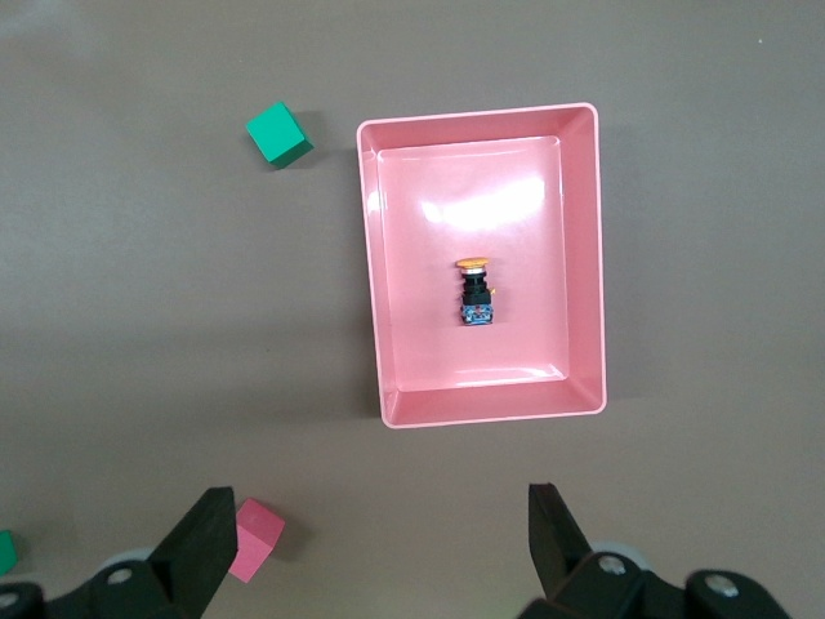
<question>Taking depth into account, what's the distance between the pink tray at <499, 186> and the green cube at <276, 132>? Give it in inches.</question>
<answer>10.2 inches</answer>
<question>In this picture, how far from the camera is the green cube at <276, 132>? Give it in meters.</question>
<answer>0.542 meters</answer>
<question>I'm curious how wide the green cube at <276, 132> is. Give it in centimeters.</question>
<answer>5.1 centimeters</answer>
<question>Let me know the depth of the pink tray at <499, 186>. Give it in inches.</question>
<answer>23.2 inches</answer>
